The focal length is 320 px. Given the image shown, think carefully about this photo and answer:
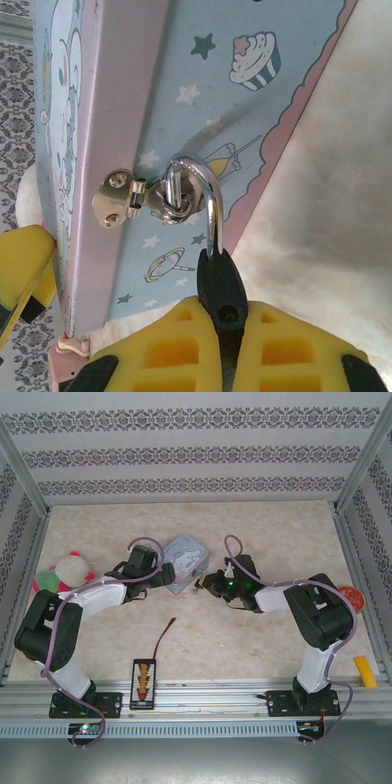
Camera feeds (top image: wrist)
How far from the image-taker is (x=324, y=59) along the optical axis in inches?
4.03

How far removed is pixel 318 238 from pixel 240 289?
0.042 metres

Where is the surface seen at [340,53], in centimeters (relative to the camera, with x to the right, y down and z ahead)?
(4.7, -4.6, 10.0)

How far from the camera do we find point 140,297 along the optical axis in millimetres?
151

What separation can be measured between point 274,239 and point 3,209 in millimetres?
641

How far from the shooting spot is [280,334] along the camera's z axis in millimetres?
71

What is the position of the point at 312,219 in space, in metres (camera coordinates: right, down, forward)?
(0.043, 0.009, 0.115)

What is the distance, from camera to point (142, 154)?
0.096 m

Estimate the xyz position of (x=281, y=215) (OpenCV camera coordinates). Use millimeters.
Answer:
(35, 8, 128)

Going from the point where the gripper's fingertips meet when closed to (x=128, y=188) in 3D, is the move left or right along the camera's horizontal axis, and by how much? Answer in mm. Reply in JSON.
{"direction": "left", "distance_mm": 28}

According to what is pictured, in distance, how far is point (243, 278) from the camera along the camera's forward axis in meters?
0.153

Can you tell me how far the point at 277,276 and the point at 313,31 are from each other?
0.092m

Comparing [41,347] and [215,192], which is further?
[41,347]

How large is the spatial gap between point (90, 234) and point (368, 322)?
0.094 m

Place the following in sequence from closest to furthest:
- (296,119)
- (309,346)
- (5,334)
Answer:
1. (309,346)
2. (296,119)
3. (5,334)

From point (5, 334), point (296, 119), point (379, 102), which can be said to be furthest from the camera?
point (5, 334)

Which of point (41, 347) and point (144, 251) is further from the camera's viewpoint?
point (41, 347)

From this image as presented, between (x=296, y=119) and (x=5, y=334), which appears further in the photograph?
(x=5, y=334)

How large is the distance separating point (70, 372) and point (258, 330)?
1.745ft

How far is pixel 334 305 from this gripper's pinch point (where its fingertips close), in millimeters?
44

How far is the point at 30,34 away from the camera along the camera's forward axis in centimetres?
66.2

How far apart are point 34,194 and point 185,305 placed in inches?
15.37

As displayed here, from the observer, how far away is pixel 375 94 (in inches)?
3.59

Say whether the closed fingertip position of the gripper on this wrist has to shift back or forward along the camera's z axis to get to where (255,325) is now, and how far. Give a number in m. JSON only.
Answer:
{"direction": "back", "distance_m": 0.018}

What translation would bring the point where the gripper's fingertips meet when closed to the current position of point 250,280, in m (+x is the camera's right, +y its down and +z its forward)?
(0.018, 0.003, 0.056)

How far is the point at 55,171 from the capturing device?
5.42 inches

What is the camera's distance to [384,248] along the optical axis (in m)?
0.092
